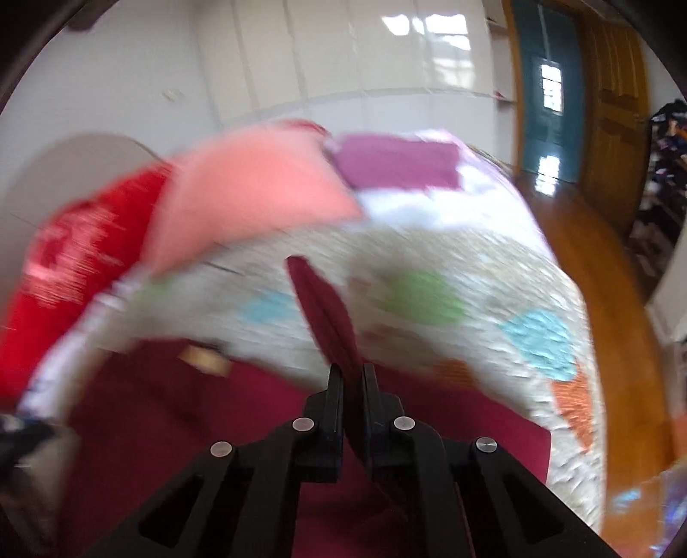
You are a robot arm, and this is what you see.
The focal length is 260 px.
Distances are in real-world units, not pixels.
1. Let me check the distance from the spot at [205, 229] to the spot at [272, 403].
Around 12.7 inches
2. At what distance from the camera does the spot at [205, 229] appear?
Around 15.2 inches
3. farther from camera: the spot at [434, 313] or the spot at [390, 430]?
The spot at [434, 313]
